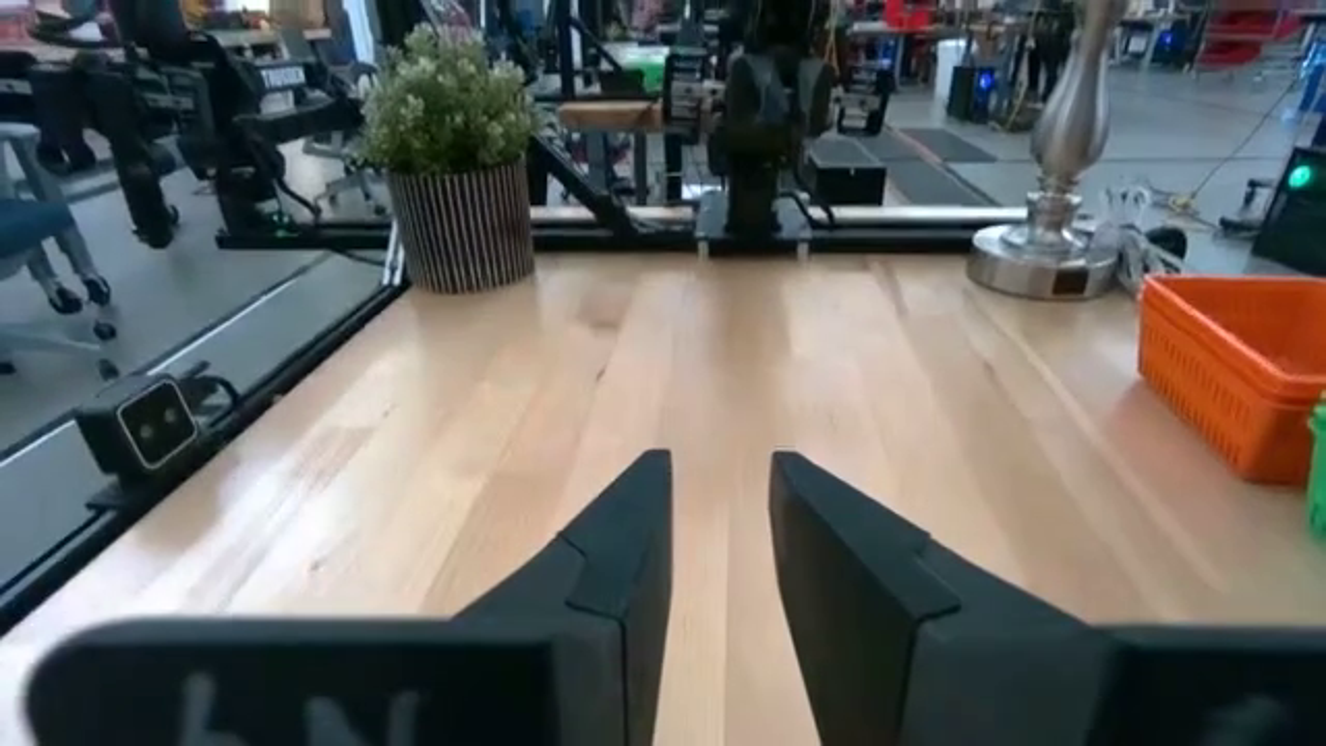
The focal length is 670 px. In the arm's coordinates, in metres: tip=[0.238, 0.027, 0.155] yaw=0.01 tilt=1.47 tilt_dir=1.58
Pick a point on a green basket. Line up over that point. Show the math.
Green basket: pixel (1318, 413)
Going straight down, the gripper lands: below the image
Gap right in the image ≈ 0.305 m
Gap up in the image ≈ 0.193 m
Image right, in the arm's axes = (cos(yaw), sin(yaw)) = (cos(0.01), sin(0.01)) = (1.000, 0.010)
Image up, in the arm's axes = (-sin(yaw), cos(yaw)) = (-0.010, 1.000)
Move = gap right × image right + gap up × image up = 0.305 × (1.000, 0.010) + 0.193 × (-0.010, 1.000) = (0.303, 0.196) m
Target = tip + move = (0.238, 0.027) + (0.303, 0.196) = (0.541, 0.223) m
Distance to move = √(0.303² + 0.196²) = 0.361 m
Already lined up (within 0.02 m)? 0.361 ≥ 0.02, so no
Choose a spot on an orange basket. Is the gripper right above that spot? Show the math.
Orange basket: pixel (1231, 349)
Going straight down, the gripper lands: below the image
Gap right in the image ≈ 0.300 m
Gap up in the image ≈ 0.246 m
Image right, in the arm's axes = (cos(yaw), sin(yaw)) = (cos(0.01), sin(0.01)) = (1.000, 0.010)
Image up, in the arm's axes = (-sin(yaw), cos(yaw)) = (-0.010, 1.000)
Move = gap right × image right + gap up × image up = 0.300 × (1.000, 0.010) + 0.246 × (-0.010, 1.000) = (0.298, 0.249) m
Target = tip + move = (0.238, 0.027) + (0.298, 0.249) = (0.536, 0.276) m
Distance to move = √(0.298² + 0.249²) = 0.388 m
Lined up (within 0.02 m)? 0.388 ≥ 0.02, so no
